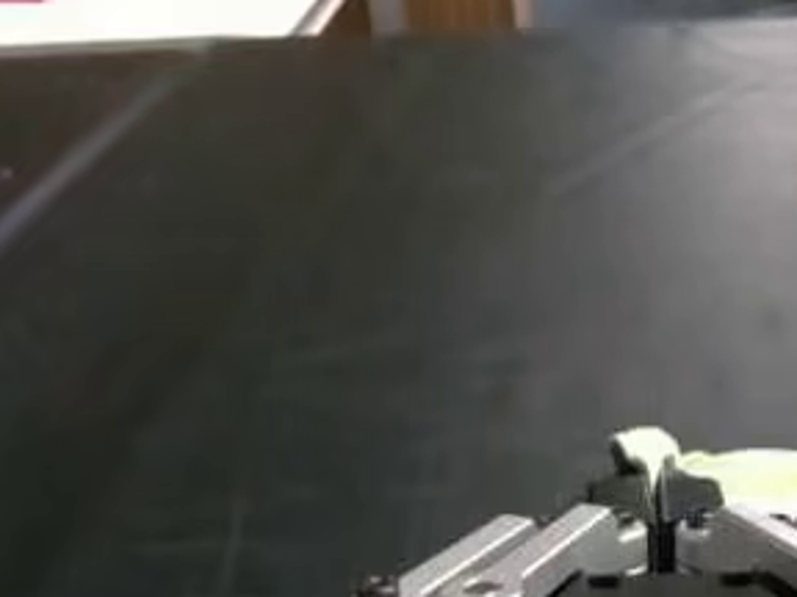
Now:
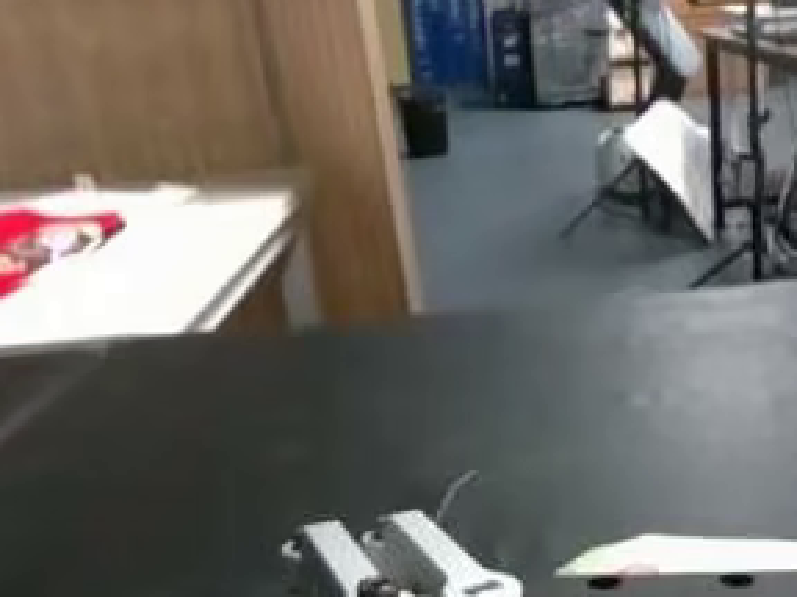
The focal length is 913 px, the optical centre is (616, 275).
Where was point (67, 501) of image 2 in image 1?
[198, 225]
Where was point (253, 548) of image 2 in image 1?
[449, 297]
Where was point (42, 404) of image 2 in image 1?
[144, 109]
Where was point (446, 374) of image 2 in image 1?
[639, 97]
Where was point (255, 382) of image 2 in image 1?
[400, 95]
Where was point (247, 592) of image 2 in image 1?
[457, 354]
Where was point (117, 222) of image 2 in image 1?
out of view
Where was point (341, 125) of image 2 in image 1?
out of view
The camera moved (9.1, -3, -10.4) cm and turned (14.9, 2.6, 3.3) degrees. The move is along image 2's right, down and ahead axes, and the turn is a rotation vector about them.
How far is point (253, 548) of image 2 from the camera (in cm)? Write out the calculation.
Match in image 1: (449, 297)
Lens distortion: small
With the camera's turn undone = (449, 297) rotated by (-14.9, -2.6, -3.3) degrees = (406, 555)
Parallax in x = 406 - 253 = 153 px
Pixels from centre = 406 - 616 = -210 px
Depth = (focal length · move right - pixels from centre · move ahead) / parallax = (913 · 9.1 - (-210) · (-10.4)) / 153 = (8308.3 - 2184) / 153 = 6124.3 / 153 = 40.0 cm
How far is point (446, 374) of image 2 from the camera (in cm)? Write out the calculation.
Match in image 1: (639, 97)
Lens distortion: small
With the camera's turn undone = (639, 97) rotated by (-14.9, -2.6, -3.3) degrees = (594, 337)
Parallax in x = 594 - 446 = 148 px
Pixels from centre = 594 - 616 = -22 px
Depth = (focal length · move right - pixels from centre · move ahead) / parallax = (913 · 9.1 - (-22) · (-10.4)) / 148 = (8308.3 - 228.8) / 148 = 8079.5 / 148 = 54.6 cm
